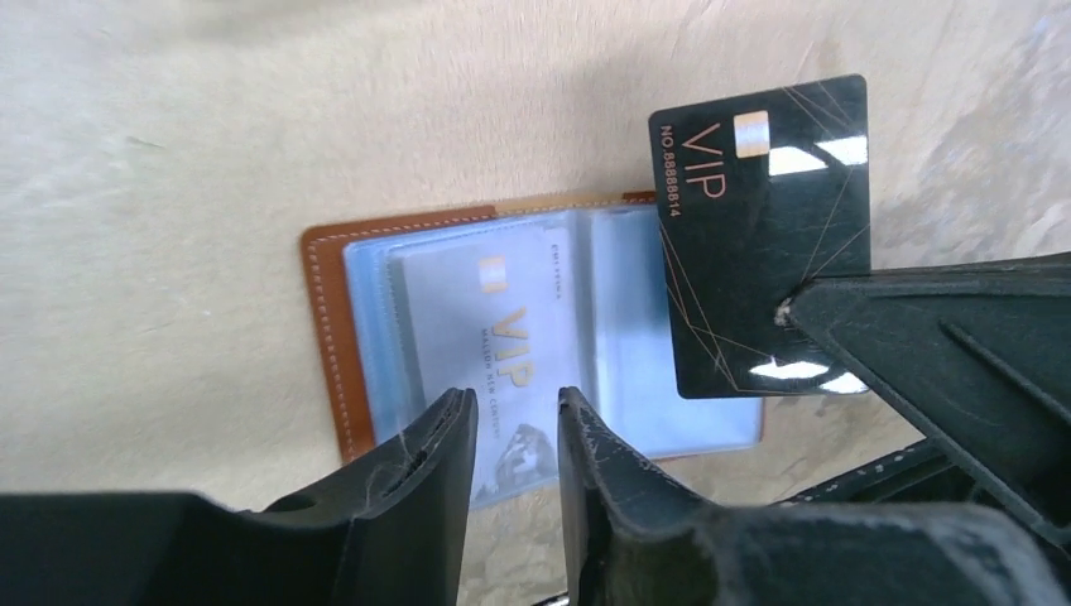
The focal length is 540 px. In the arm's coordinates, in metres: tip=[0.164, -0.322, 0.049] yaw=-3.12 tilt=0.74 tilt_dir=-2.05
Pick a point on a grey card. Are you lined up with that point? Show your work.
Grey card: pixel (486, 335)
Where the gripper would land if lowered straight down: (483, 371)
Gap right in the picture ≈ 0.001 m
Gap up in the picture ≈ 0.012 m
Picture right, in the arm's axes = (cos(yaw), sin(yaw)) = (cos(-3.12), sin(-3.12)) = (-1.000, -0.022)
Picture up, in the arm's axes = (-sin(yaw), cos(yaw)) = (0.022, -1.000)
Move = gap right × picture right + gap up × picture up = 0.001 × (-1.000, -0.022) + 0.012 × (0.022, -1.000) = (-0.001, -0.012) m
Target = tip + move = (0.164, -0.322) + (-0.001, -0.012) = (0.163, -0.334) m
Length of the move = √((-0.001)² + (-0.012)²) = 0.012 m
Lined up (within 0.02 m)? 0.012 < 0.02, so yes
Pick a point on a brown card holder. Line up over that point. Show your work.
Brown card holder: pixel (331, 316)
Where the gripper would land if lowered straight down: (483, 371)
Gap right in the picture ≈ -0.044 m
Gap up in the picture ≈ 0.021 m
Picture right, in the arm's axes = (cos(yaw), sin(yaw)) = (cos(-3.12), sin(-3.12)) = (-1.000, -0.022)
Picture up, in the arm's axes = (-sin(yaw), cos(yaw)) = (0.022, -1.000)
Move = gap right × picture right + gap up × picture up = -0.044 × (-1.000, -0.022) + 0.021 × (0.022, -1.000) = (0.044, -0.020) m
Target = tip + move = (0.164, -0.322) + (0.044, -0.020) = (0.208, -0.342) m
Length of the move = √(0.044² + (-0.020)²) = 0.048 m
Lined up before the move (within 0.02 m)? 0.048 ≥ 0.02, so no
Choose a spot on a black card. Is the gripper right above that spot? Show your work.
Black card: pixel (762, 234)
Where the gripper would land if lowered straight down: (483, 371)
Gap right in the picture ≈ 0.064 m
Gap up in the picture ≈ 0.046 m
Picture right, in the arm's axes = (cos(yaw), sin(yaw)) = (cos(-3.12), sin(-3.12)) = (-1.000, -0.022)
Picture up, in the arm's axes = (-sin(yaw), cos(yaw)) = (0.022, -1.000)
Move = gap right × picture right + gap up × picture up = 0.064 × (-1.000, -0.022) + 0.046 × (0.022, -1.000) = (-0.063, -0.047) m
Target = tip + move = (0.164, -0.322) + (-0.063, -0.047) = (0.101, -0.369) m
Length of the move = √((-0.063)² + (-0.047)²) = 0.079 m
Lined up (within 0.02 m)? 0.079 ≥ 0.02, so no
